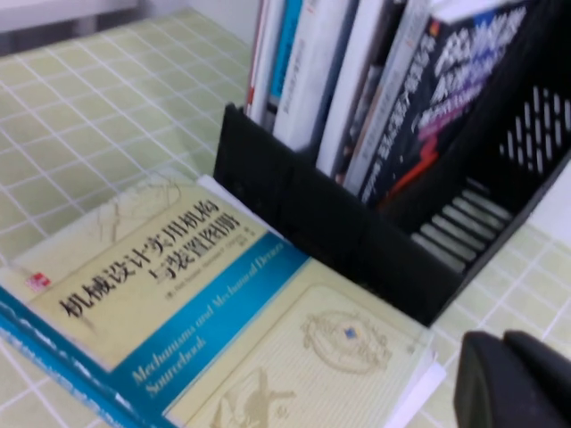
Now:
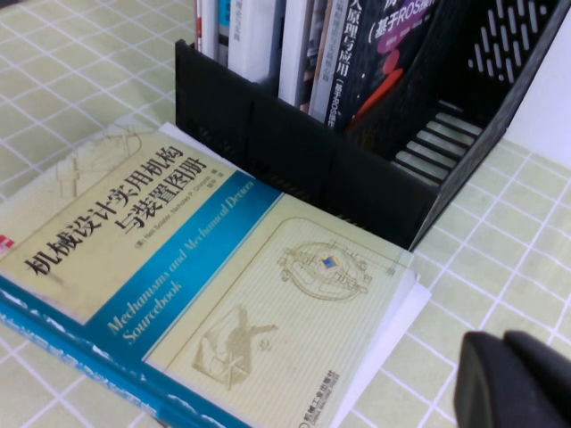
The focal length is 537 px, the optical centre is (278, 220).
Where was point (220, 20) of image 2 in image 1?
[272, 91]
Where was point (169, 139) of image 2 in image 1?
[207, 193]
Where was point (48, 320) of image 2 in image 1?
[76, 363]
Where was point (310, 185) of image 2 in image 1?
[338, 252]
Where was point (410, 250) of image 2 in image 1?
[429, 326]
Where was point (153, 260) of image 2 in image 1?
[181, 313]
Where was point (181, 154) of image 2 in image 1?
[217, 209]
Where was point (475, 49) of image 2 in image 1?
[507, 136]
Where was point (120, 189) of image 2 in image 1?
[157, 238]
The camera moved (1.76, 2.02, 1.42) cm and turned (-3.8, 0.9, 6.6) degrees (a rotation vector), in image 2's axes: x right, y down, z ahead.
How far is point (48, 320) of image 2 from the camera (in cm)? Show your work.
Match in image 1: (76, 363)
Lens distortion: small
With the camera's turn undone = (76, 363) rotated by (3.8, -0.9, -6.6) degrees = (85, 349)
Shift in x = 85 − 48 = 37 px
Pixels from centre = 85 − 278 = -193 px
Depth = (focal length × move right − pixels from centre × move ahead) / shift = (537 × 1.76 − (-193) × 1.42) / 37 = (945.12 − (-274.06)) / 37 = 1219.18 / 37 = 33.0 cm
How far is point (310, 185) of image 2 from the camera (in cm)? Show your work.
Match in image 1: (338, 252)
Lens distortion: small
With the camera's turn undone = (338, 252) rotated by (3.8, -0.9, -6.6) degrees = (331, 210)
Shift in y = 210 − 185 = 25 px
Pixels from centre = 210 − 220 = -10 px
Depth = (focal length × move down − pixels from centre × move ahead) / shift = (537 × 2.02 − (-10) × 1.42) / 25 = (1084.74 − (-14.2)) / 25 = 1098.94 / 25 = 44.0 cm
